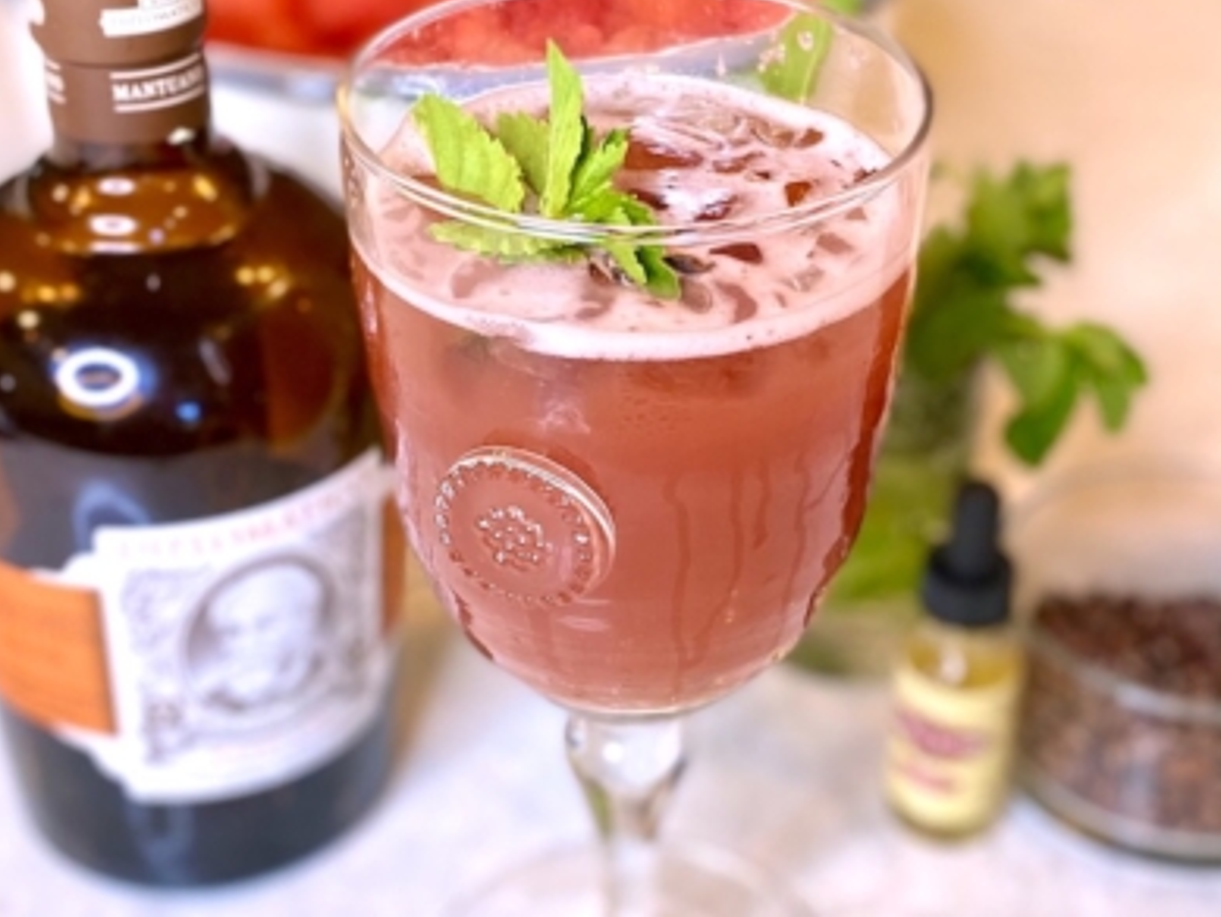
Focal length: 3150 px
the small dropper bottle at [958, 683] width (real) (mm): 25
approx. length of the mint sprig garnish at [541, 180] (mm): 54
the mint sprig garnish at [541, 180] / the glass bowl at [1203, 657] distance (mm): 212
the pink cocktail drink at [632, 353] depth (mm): 517
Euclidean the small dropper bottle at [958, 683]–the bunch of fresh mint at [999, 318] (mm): 75
